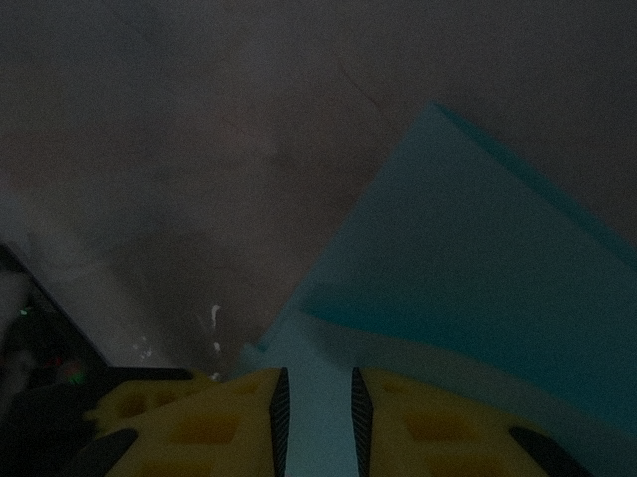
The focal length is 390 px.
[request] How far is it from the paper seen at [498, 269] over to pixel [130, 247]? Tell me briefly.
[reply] Measured point to point, the paper seen at [498, 269] and pixel [130, 247] are 0.165 m apart.
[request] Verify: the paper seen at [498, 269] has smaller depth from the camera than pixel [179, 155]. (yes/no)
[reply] yes
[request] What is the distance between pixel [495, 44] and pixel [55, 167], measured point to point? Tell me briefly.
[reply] The vector from pixel [495, 44] to pixel [55, 167] has a length of 0.227 m.
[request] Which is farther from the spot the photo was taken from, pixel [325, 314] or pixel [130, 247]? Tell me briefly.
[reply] Given pixel [325, 314] and pixel [130, 247], the farther one from the lens is pixel [130, 247].
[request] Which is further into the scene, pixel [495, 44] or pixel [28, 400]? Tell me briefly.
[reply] Of the two, pixel [495, 44] and pixel [28, 400], the farther is pixel [28, 400].
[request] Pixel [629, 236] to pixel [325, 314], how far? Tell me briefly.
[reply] The distance separating pixel [629, 236] and pixel [325, 314] is roughly 0.071 m.
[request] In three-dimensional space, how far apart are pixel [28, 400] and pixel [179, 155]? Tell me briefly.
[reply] Straight-line distance, pixel [28, 400] to pixel [179, 155]: 0.096 m.
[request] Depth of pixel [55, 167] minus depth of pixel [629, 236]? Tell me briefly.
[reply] The extra depth of pixel [55, 167] over pixel [629, 236] is 0.151 m.
